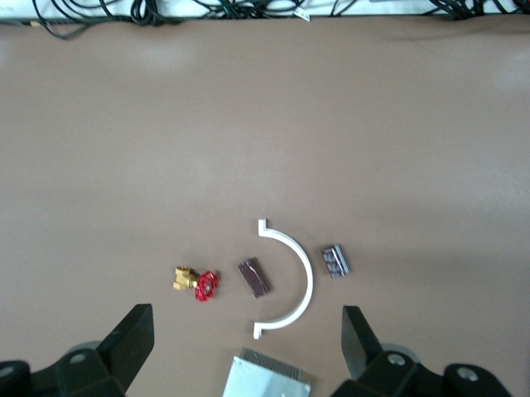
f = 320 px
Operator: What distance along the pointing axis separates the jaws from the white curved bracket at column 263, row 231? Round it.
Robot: about 36 centimetres
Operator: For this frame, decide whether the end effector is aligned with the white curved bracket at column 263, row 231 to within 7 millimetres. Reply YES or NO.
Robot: NO
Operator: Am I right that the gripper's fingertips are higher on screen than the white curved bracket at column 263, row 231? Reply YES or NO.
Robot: NO
